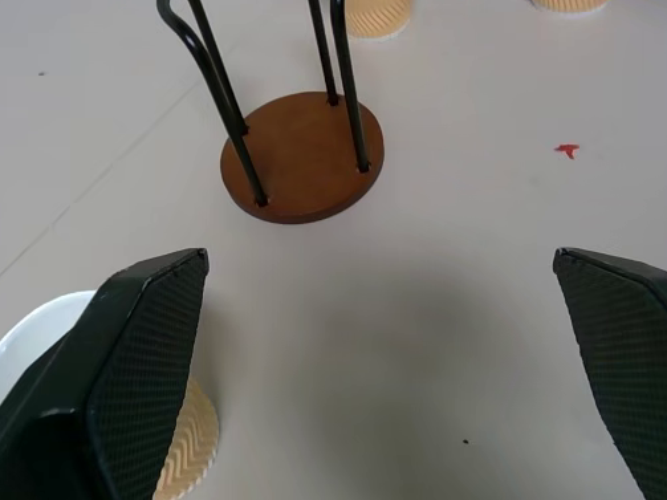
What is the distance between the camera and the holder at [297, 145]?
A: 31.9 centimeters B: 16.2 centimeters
A
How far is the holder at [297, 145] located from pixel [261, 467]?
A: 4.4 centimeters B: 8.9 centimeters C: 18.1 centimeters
C
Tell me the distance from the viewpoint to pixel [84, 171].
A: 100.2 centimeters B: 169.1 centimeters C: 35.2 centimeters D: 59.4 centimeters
C
